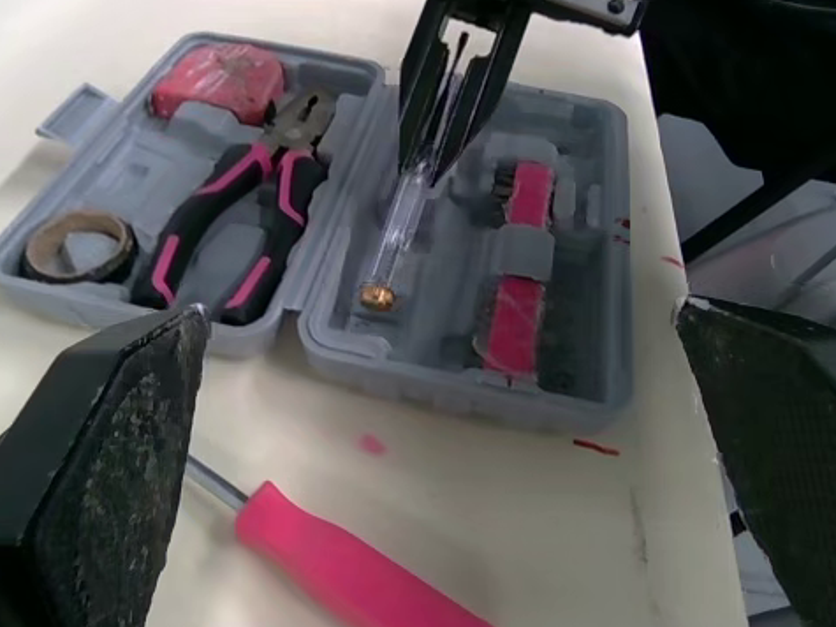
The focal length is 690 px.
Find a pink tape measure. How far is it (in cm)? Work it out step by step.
Position in the image: (220, 80)
Edge pixels: (163, 77), (284, 87)
Span in the image = sqrt((284 - 163)^2 + (87 - 77)^2) = 121 px
Physical span: about 6.2 cm
Depth = focal length * physical span / span in the image = 690 * 6.2 / 121 = 35.4 cm
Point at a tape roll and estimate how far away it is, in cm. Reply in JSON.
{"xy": [60, 263], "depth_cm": 26.5}
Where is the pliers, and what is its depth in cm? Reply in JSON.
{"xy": [254, 184], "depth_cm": 30.5}
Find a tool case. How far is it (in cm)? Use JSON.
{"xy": [615, 280], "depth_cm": 27.3}
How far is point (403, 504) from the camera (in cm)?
22.0
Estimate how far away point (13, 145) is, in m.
0.33
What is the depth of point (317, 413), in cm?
23.9
